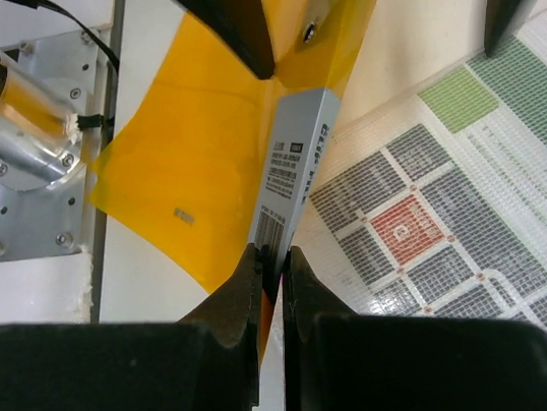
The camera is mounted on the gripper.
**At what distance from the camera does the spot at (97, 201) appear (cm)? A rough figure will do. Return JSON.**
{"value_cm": 30}

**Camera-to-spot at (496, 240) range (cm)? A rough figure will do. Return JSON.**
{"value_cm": 24}

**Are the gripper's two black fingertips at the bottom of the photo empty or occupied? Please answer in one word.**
Occupied

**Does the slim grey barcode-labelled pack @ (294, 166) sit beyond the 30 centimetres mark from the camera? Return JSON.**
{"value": false}

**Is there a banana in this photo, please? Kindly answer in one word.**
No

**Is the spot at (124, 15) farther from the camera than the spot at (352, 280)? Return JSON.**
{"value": true}

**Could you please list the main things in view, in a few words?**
Black gripper, labelled item, orange-yellow sheet, patterned mat, metal hardware

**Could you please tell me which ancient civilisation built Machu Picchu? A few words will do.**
The Inca civilisation

